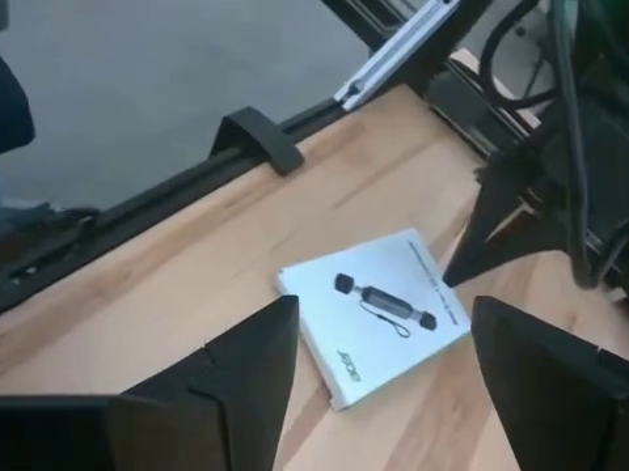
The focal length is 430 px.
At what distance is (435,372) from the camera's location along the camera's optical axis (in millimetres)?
276

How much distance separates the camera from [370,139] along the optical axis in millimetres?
375

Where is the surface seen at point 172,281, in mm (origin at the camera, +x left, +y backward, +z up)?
(76, -236, -25)

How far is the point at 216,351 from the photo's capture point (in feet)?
0.242

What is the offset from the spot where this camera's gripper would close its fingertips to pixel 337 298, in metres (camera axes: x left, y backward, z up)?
(0.005, -0.149, -0.019)

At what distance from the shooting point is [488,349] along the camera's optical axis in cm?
9.3

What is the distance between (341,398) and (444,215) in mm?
199

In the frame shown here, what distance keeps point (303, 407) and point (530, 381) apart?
0.568ft

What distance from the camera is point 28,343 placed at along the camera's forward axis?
196 millimetres

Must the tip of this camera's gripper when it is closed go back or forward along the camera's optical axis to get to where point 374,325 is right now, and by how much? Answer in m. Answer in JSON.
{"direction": "forward", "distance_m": 0.149}

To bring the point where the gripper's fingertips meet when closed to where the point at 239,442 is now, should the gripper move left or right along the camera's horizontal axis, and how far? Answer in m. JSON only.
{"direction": "left", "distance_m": 0.031}

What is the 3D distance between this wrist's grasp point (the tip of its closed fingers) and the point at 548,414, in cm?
4.5

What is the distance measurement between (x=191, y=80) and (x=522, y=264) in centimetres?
124.1

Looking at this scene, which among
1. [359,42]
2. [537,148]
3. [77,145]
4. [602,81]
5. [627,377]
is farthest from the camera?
[77,145]

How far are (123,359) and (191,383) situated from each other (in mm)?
166

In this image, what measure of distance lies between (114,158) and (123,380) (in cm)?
102.3

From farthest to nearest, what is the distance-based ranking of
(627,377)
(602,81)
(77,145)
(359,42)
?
1. (77,145)
2. (359,42)
3. (602,81)
4. (627,377)

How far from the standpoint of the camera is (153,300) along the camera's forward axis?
0.745 ft

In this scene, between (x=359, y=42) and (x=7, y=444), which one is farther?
(x=359, y=42)

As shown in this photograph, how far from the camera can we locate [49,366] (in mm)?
194

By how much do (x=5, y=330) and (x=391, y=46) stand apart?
1.145 ft

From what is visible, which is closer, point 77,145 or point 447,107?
point 447,107

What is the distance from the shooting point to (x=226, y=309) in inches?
9.46

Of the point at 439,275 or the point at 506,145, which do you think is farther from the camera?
the point at 439,275

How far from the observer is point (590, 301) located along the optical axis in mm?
392

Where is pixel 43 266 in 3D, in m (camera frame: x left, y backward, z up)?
(0.129, -0.212, -0.015)

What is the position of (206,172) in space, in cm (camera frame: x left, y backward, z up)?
(7.0, -28.3, 4.1)
